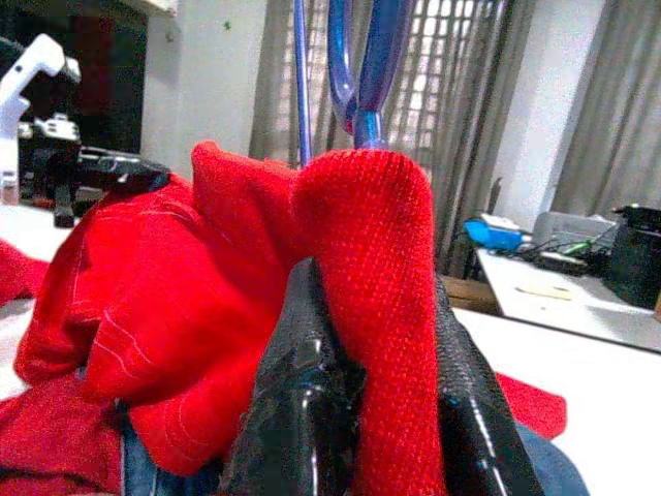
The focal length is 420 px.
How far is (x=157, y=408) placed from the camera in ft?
0.75

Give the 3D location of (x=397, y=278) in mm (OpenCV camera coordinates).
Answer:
(10, 5, 59)

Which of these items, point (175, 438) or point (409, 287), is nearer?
point (409, 287)

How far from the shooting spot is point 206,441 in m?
0.21

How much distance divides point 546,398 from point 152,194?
0.46 meters

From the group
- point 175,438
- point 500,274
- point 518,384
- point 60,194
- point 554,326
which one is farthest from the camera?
point 500,274

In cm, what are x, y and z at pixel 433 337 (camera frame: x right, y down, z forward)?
(1.5, 1.3, 6.0)

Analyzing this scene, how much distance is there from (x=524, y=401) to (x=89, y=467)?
411 mm

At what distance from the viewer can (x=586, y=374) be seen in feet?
1.91

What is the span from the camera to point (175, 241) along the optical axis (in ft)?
0.73

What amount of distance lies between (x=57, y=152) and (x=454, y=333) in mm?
310

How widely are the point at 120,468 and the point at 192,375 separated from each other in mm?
100

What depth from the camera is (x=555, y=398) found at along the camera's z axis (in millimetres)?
465

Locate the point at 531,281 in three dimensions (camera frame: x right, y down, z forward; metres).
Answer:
(0.529, 0.095, 1.083)

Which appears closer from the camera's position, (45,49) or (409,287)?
(409,287)

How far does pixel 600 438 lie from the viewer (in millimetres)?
434

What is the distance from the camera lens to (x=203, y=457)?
215 millimetres

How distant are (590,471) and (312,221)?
1.473 ft

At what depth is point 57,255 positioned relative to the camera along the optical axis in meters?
0.32

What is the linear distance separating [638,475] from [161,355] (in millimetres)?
439

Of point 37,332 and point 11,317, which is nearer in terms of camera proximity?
point 37,332

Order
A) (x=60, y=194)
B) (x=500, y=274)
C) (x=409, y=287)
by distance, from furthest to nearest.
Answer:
(x=500, y=274) > (x=60, y=194) > (x=409, y=287)

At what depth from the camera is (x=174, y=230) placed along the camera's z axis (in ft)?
0.74
